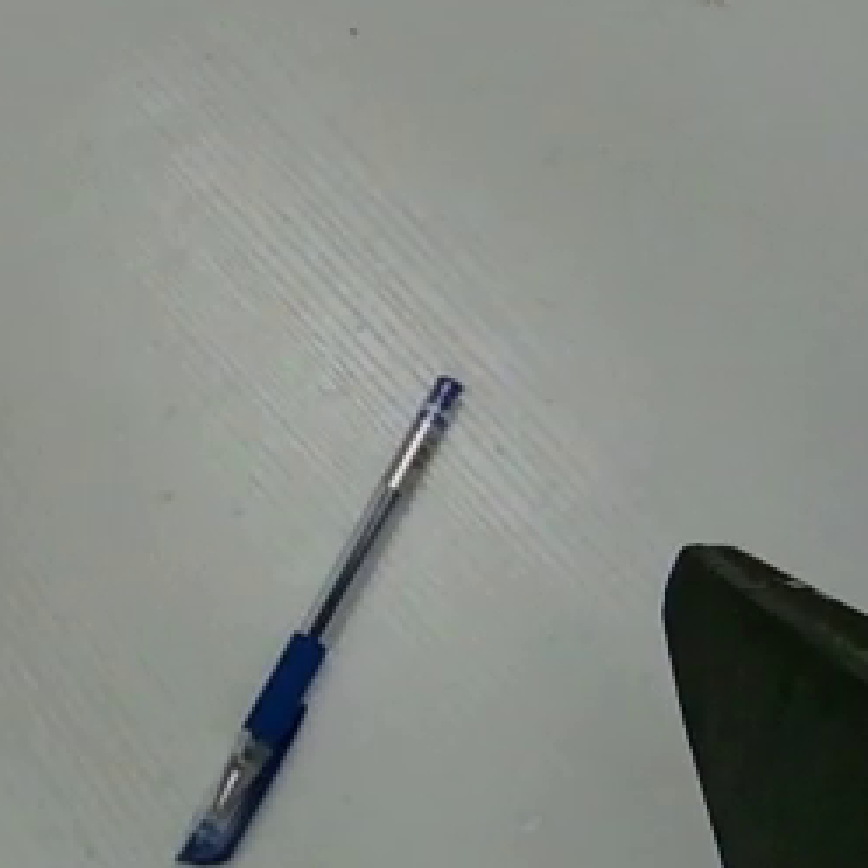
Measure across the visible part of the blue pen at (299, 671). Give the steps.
Actual size ≈ 14.6 cm
Endpoints: (201, 867), (447, 376)
Size in the image = sqrt((447 - 201)^2 + (867 - 376)^2) = 549 px
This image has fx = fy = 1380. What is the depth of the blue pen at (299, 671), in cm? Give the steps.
Depth = focal length * actual size / size in the image = 1380 * 14.6 / 549 = 36.7 cm
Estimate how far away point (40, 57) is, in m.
0.44
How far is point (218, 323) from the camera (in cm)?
40.4
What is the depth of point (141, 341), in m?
0.40
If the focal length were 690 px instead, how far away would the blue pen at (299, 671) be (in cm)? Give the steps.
Depth = focal length * actual size / size in the image = 690 * 14.6 / 549 = 18.3 cm
